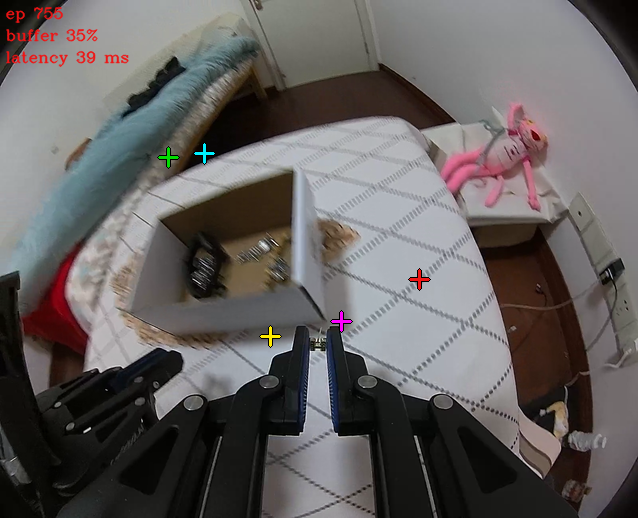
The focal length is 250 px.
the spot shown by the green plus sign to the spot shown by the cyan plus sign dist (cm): 101.1
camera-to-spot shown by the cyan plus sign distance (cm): 140.7
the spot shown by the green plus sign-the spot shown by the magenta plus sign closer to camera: spot shown by the magenta plus sign
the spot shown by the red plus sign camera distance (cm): 20.0
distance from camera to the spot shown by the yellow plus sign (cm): 20.9
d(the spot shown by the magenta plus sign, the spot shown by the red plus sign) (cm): 7.6
